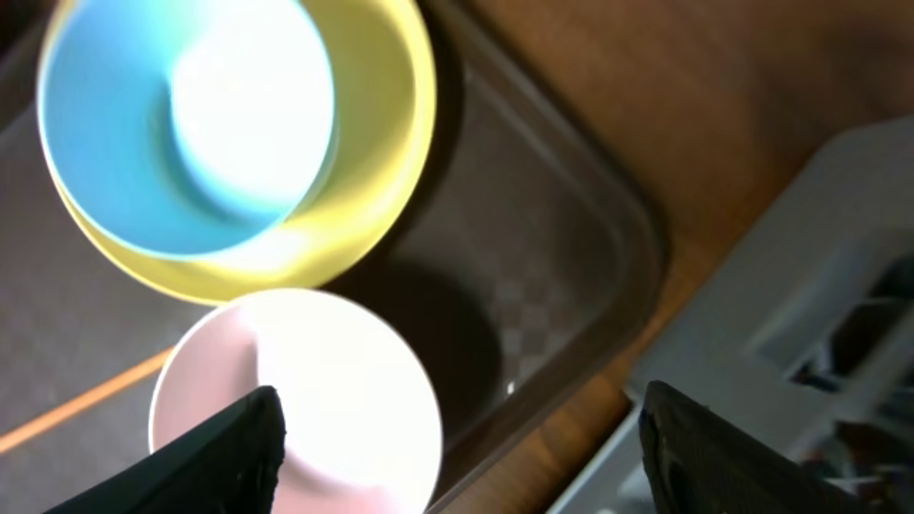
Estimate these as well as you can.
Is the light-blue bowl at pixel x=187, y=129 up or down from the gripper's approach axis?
Up.

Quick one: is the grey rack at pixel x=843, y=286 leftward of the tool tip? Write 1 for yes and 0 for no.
0

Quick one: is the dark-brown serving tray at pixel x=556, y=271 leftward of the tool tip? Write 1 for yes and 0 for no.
0

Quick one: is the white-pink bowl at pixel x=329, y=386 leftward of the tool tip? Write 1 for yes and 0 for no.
1

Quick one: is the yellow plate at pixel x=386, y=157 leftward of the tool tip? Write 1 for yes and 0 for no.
1

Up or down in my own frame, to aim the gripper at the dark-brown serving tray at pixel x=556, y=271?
Down.

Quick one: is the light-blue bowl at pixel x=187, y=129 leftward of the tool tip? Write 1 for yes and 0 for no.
1

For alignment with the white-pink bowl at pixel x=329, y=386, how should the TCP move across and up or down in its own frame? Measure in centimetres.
6.2 centimetres to the left, 8.3 centimetres down.

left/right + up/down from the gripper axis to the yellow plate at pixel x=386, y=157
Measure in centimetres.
3.2 centimetres to the left, 2.2 centimetres up.

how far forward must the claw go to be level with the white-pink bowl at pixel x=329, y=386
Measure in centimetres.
10.9 centimetres.

